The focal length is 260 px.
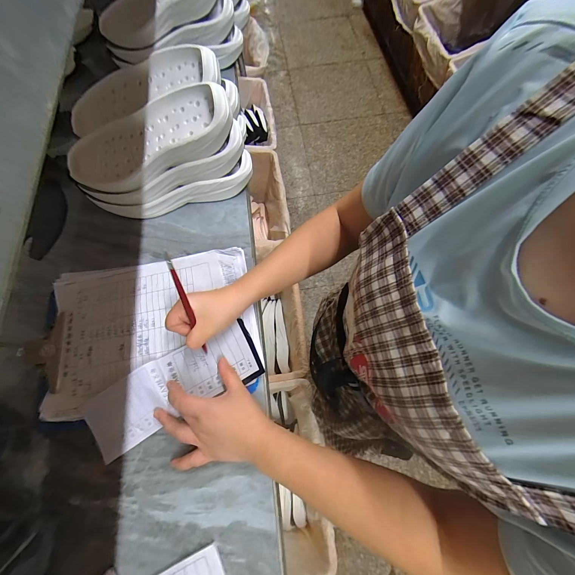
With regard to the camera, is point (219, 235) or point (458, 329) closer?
point (458, 329)

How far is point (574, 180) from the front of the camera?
0.442ft

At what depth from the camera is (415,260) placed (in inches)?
8.40

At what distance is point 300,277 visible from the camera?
0.388m

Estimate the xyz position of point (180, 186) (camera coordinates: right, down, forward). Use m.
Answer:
(-0.186, -0.176, 0.452)

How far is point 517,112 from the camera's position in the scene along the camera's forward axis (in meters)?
0.164

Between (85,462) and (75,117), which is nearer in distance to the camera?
(85,462)

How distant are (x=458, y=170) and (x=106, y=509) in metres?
0.522

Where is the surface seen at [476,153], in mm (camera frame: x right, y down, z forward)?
(130, -92, 179)

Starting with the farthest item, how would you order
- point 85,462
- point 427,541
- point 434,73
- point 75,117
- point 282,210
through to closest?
point 434,73 → point 282,210 → point 75,117 → point 85,462 → point 427,541

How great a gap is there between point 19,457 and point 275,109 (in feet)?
7.809

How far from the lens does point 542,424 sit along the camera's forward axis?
0.144 metres

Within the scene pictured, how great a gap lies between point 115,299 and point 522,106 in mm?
504

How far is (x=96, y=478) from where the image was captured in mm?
338

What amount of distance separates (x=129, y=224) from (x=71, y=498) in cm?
41.2

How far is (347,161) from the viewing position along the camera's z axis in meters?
1.751

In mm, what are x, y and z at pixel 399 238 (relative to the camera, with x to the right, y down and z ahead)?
(95, -42, 221)

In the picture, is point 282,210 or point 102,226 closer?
point 102,226

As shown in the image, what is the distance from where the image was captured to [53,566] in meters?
0.296

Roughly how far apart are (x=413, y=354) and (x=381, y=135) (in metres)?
2.021

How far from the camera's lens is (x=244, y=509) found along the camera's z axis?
1.048 ft

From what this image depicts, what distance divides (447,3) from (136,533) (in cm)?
231.1

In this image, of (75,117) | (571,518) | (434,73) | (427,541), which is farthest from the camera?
(434,73)
